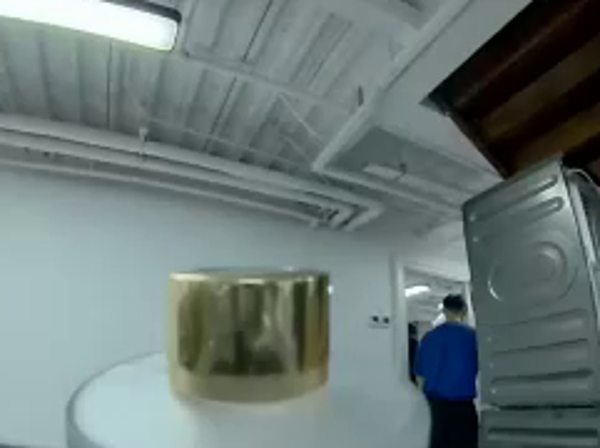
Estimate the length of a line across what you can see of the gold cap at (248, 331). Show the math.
Real span ≈ 2.1 cm
Edges: (248, 272), (248, 401)
Apparent span = 401 - 272 = 129 px
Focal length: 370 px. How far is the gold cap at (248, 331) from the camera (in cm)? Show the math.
Depth = focal length × real span / apparent span = 370 × 2.1 / 129 = 6.0 cm
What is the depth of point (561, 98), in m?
1.373
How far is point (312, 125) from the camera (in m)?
2.266
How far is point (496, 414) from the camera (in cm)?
114.0
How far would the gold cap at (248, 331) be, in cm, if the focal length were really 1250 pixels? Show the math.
Depth = focal length × real span / apparent span = 1250 × 2.1 / 129 = 20.3 cm
